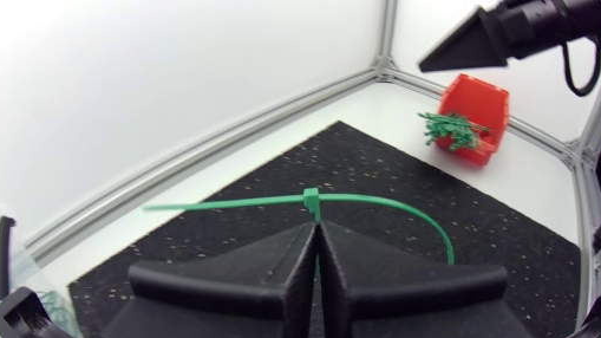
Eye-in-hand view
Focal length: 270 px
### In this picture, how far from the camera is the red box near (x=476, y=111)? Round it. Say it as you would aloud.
fifty-six centimetres

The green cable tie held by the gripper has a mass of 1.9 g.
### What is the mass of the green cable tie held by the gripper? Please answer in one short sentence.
The green cable tie has a mass of 1.9 g.

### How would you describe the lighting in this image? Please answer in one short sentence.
The scene is brightly lit, with the white surfaces appearing very bright.

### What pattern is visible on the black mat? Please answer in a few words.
Scattered small light speckles

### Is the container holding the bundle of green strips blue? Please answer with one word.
No

